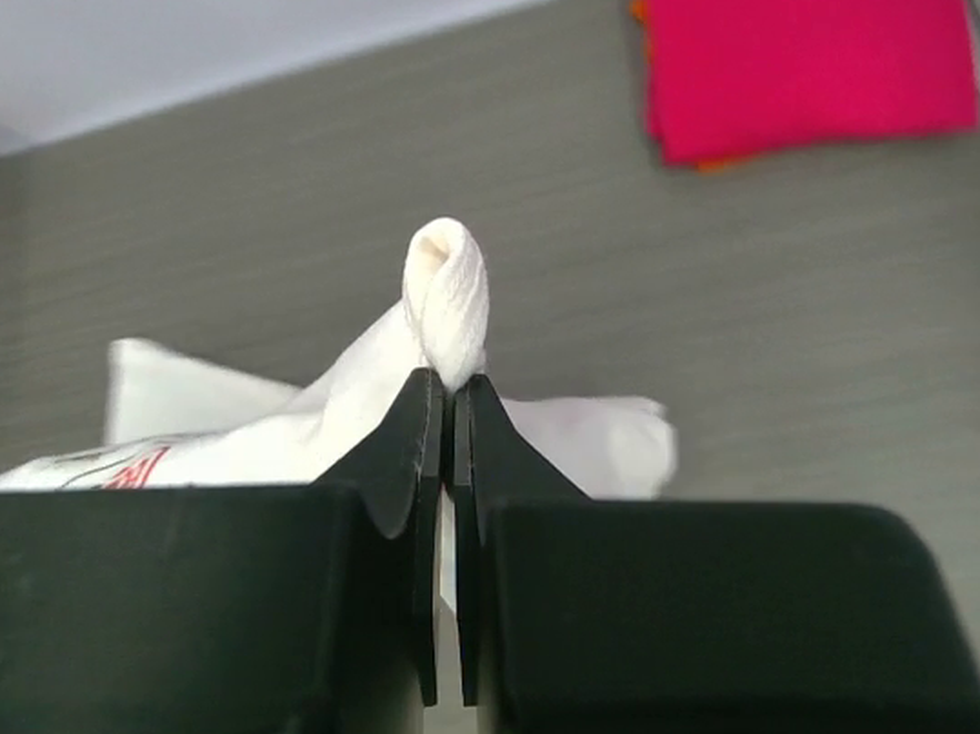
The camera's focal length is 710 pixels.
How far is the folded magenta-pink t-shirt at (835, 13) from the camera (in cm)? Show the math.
Real size: about 22.8 cm
Edge pixels: (640, 32), (964, 2)
Size in the image = sqrt((964 - 640)^2 + (32 - 2)^2) = 325 px
Distance from the camera = focal length * real size / size in the image = 710 * 22.8 / 325 = 49.8 cm
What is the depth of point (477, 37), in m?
0.642
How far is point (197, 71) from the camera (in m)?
0.700
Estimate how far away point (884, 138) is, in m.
0.512
